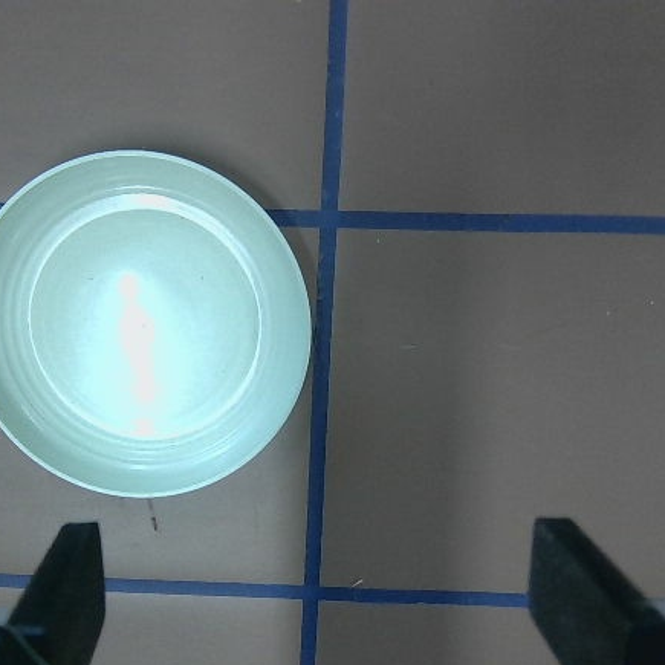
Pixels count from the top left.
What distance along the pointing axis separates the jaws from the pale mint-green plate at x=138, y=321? about 26.7 cm
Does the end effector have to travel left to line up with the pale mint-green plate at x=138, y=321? yes
